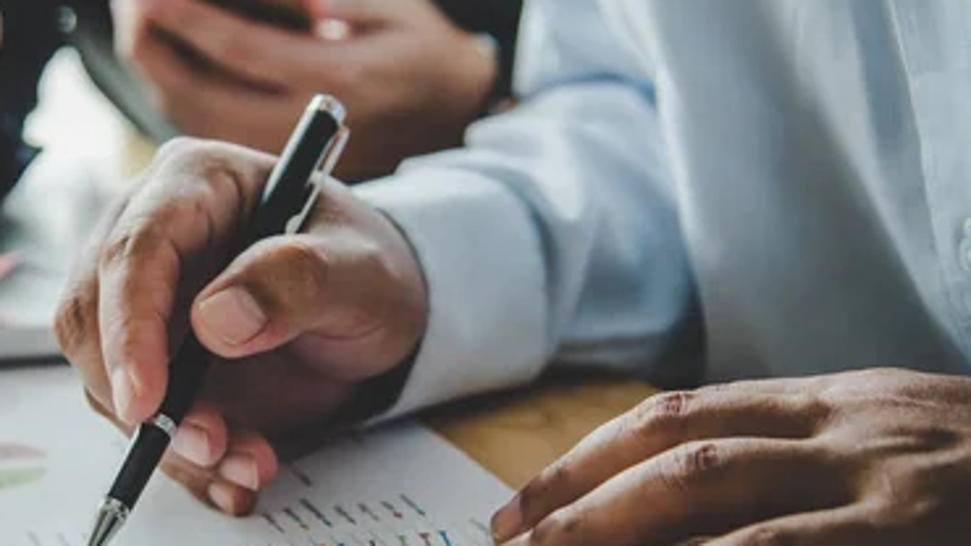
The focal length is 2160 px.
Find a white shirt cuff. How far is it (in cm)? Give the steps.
Position in the image: (468, 282)
Edge pixels: (436, 158), (486, 389)
Size in pixels = sqrt((486 - 436)**2 + (389 - 158)**2) = 236 px
Physical size ~ 7.1 cm
Distance from the camera = focal length * physical size / size in pixels = 2160 * 7.1 / 236 = 65.0 cm
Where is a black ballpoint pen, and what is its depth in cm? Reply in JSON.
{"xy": [195, 358], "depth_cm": 58.5}
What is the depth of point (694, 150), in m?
0.679
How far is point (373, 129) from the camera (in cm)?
86.6
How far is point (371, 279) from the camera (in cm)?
60.9
